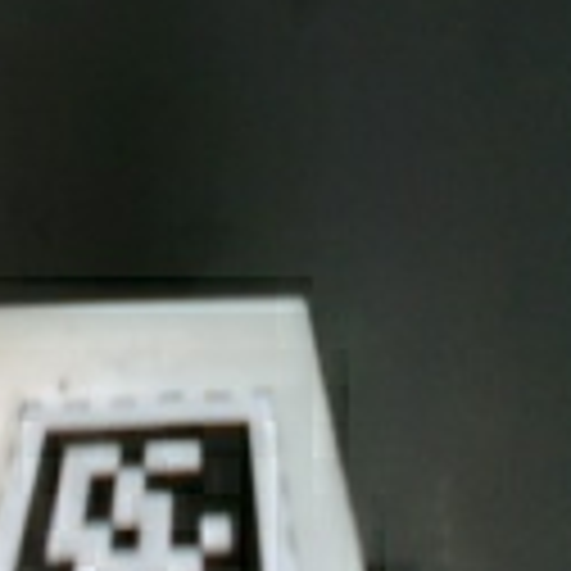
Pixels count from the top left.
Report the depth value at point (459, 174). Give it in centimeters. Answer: 14.3 cm, roughly.
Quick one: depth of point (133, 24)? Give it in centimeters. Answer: Point (133, 24) sits about 12.9 cm away.
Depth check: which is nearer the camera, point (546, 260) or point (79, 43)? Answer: Point (79, 43) is closer to the camera.
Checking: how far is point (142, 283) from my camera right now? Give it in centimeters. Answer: Its depth is about 14.0 cm.
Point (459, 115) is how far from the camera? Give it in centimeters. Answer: The camera is 14.1 cm from point (459, 115).
